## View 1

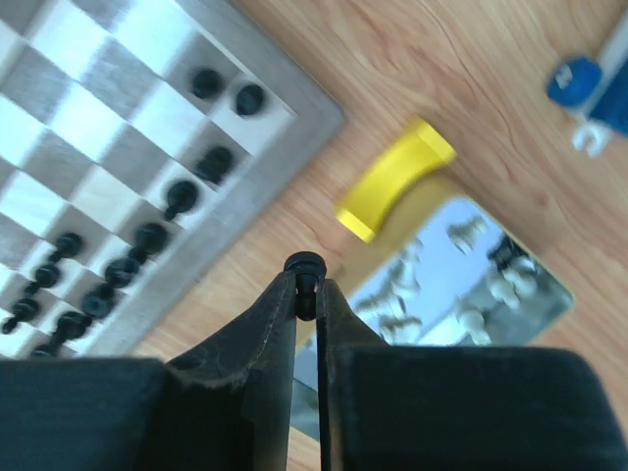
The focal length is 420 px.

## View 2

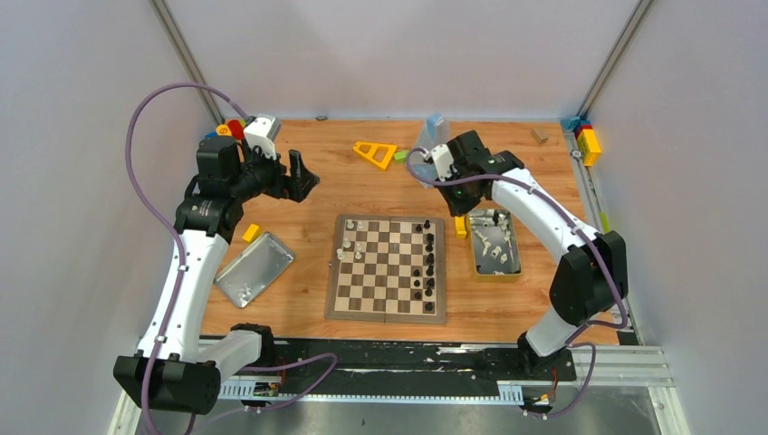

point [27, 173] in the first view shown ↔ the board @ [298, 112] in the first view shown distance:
0.154 meters
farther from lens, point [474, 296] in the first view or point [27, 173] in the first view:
point [474, 296] in the first view
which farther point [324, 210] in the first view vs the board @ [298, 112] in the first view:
point [324, 210] in the first view
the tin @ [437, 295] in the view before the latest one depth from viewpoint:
0.300 meters
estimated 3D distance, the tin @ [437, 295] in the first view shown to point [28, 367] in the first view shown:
0.290 meters
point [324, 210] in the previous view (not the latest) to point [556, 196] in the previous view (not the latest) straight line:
0.155 meters
